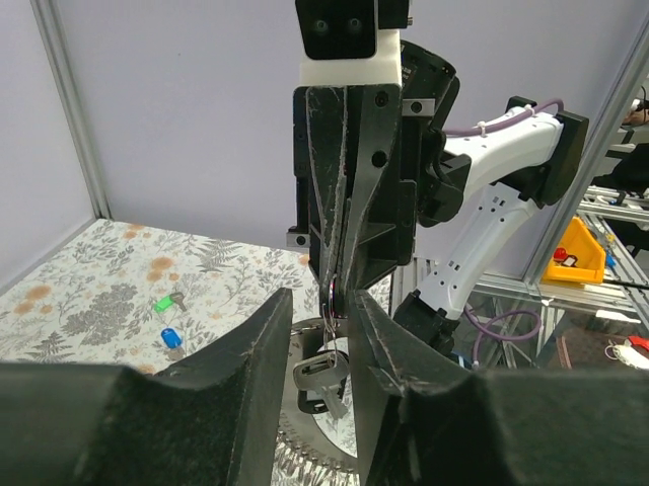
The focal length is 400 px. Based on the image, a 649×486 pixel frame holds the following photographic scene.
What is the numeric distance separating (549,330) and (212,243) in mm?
725

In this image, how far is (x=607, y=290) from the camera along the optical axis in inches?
34.37

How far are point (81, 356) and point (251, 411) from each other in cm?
68.4

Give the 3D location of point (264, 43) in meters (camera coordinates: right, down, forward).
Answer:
(-0.113, -0.371, 0.706)

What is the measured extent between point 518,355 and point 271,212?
1.915 ft

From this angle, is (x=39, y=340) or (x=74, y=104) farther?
(x=74, y=104)

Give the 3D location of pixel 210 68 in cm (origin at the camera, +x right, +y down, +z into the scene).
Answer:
(-22.3, -34.5, 74.9)

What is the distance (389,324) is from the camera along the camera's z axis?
104 mm

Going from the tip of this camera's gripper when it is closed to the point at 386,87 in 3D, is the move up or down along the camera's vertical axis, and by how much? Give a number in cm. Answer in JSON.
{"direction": "up", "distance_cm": 10.0}

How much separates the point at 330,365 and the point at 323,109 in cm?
12.8

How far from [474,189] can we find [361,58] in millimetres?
240

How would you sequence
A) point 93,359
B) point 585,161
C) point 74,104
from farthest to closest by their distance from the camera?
1. point 74,104
2. point 585,161
3. point 93,359

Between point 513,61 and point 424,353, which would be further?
point 513,61

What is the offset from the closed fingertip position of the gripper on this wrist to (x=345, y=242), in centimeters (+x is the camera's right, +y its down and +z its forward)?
(1.2, -2.1, 2.5)

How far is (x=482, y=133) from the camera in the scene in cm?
41.0

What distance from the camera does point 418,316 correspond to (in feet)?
1.845

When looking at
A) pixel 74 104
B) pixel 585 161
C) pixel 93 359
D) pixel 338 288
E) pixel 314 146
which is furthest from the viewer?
pixel 74 104

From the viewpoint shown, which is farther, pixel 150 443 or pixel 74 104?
pixel 74 104

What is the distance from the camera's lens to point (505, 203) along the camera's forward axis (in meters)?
0.517

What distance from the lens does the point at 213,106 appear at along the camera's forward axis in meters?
0.791

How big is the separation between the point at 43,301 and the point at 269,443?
798 mm

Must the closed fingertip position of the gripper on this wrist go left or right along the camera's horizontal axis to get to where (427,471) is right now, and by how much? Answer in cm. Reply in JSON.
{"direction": "right", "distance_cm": 1.6}

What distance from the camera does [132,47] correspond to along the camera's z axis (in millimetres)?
751

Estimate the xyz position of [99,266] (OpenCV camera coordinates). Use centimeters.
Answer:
(-46.4, 3.8, 80.0)

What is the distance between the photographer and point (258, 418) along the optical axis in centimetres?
7.5

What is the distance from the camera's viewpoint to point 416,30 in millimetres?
656

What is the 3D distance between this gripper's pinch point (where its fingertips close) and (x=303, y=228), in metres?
0.106
